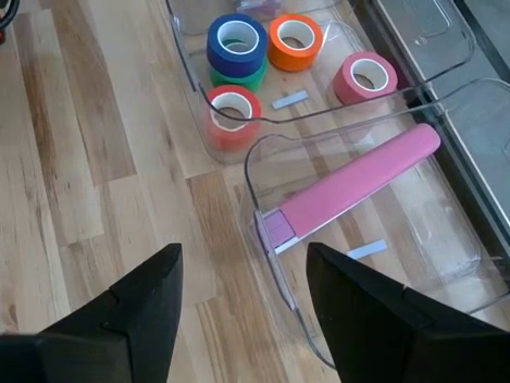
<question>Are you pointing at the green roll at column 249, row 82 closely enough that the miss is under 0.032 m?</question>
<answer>no</answer>
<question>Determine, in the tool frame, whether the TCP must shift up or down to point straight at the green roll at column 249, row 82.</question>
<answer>up</answer>
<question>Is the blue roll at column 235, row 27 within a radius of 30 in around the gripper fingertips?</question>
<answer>yes</answer>
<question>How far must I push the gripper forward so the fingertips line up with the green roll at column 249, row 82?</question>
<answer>29.7 cm</answer>
